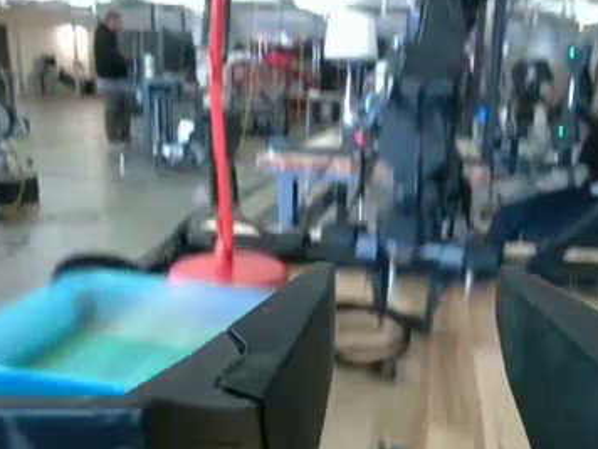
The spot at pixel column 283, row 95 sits five hundred five centimetres from the camera.
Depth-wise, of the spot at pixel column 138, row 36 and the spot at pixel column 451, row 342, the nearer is the spot at pixel column 451, row 342.
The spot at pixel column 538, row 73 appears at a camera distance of two hundred twenty-one centimetres.
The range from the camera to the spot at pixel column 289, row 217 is two hundred one centimetres.
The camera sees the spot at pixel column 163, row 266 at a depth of seventy-six centimetres.
